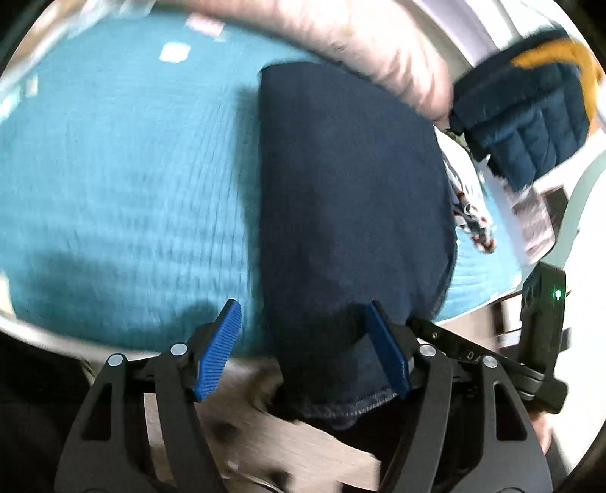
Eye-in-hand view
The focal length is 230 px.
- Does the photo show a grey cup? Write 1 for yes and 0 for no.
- 0
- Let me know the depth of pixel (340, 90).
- 19.2 cm
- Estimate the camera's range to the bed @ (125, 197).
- 14.4 cm
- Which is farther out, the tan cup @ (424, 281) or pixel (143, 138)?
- tan cup not found
